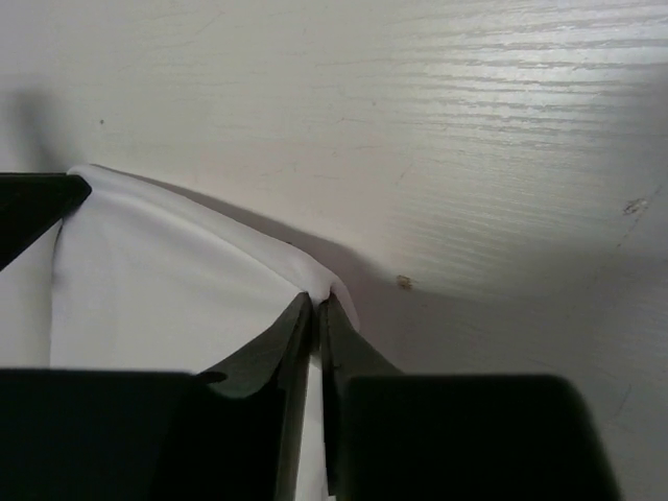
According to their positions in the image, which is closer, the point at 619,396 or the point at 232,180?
the point at 619,396

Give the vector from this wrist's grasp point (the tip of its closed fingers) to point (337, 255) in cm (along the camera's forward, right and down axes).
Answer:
(1.7, 0.8, -1.7)

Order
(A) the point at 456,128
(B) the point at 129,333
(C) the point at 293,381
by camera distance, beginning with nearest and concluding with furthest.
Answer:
(C) the point at 293,381 → (A) the point at 456,128 → (B) the point at 129,333

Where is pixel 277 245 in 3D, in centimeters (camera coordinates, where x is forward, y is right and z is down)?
(17.6, -2.5, -0.5)

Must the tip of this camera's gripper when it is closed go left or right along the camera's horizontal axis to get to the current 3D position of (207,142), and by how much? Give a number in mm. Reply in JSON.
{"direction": "left", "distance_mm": 54}

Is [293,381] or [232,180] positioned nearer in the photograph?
[293,381]

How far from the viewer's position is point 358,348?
0.305ft

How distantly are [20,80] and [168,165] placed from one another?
175mm

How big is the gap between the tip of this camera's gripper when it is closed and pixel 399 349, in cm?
3.9

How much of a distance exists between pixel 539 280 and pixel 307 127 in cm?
9.9

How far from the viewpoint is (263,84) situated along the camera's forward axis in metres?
0.165

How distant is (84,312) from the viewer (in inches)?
12.39

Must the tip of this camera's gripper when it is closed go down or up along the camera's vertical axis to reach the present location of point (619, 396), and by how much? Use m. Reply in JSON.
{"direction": "down", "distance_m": 0.025}

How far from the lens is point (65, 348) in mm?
353

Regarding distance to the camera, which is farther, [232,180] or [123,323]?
[123,323]

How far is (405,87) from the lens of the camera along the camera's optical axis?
132 millimetres

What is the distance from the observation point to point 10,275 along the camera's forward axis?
0.416 metres

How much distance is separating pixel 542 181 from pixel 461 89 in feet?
0.119

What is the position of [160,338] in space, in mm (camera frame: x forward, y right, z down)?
(256, -110, 52)

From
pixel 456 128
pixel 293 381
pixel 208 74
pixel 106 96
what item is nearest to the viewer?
pixel 293 381

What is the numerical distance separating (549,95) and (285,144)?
0.097 m

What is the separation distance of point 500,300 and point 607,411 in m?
0.045

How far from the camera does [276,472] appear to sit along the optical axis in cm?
6.4

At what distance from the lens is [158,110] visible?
209 millimetres

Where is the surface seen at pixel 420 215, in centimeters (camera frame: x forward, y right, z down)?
(14.1, 3.0, -1.4)

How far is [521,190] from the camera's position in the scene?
0.120 meters

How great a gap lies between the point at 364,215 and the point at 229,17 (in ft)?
0.328
